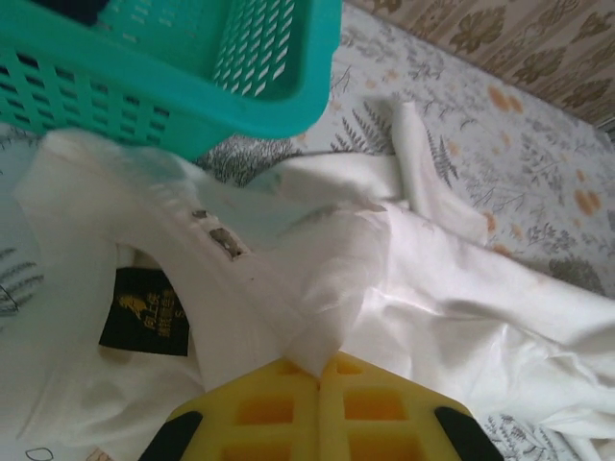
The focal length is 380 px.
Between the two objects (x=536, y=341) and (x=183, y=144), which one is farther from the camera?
(x=536, y=341)

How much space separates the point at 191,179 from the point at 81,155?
48 millimetres

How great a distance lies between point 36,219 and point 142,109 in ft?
0.259

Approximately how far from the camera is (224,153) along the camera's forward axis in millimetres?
235

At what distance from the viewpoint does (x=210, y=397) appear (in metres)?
0.069

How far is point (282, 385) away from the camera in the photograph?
73 millimetres

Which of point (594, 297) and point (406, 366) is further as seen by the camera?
point (594, 297)

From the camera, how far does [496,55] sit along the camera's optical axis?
20.24 inches

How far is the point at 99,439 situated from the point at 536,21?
60.1 centimetres

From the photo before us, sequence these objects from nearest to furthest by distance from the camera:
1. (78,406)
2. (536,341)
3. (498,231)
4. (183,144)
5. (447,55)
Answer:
(78,406), (183,144), (536,341), (498,231), (447,55)

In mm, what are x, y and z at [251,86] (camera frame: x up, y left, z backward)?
(69, 29, -179)

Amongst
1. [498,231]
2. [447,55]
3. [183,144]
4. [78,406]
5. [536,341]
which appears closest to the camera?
[78,406]

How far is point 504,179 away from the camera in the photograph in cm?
40.7

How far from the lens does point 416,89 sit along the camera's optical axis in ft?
1.255

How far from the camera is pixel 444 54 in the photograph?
44.7 cm

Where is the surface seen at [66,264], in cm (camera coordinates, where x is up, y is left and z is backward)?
(-1.5, 10.8, -16.4)

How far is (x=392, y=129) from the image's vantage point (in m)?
0.318

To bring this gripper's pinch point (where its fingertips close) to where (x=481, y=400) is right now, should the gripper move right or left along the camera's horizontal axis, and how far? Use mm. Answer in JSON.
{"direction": "right", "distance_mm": 92}

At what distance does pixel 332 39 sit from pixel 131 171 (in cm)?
10.3

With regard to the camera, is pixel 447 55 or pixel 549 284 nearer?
pixel 549 284

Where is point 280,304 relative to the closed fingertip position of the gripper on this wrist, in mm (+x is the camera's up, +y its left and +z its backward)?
(15, 10, -6)

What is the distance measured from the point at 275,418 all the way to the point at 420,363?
0.129m

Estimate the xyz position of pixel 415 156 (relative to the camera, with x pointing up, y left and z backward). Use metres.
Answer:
(0.060, -0.084, -0.300)

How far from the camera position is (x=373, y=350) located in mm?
171

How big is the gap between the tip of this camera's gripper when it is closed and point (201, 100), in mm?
84

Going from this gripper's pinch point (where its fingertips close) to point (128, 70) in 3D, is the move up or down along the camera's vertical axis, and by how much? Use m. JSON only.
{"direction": "up", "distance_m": 0.080}

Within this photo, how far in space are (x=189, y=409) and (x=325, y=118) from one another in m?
0.262
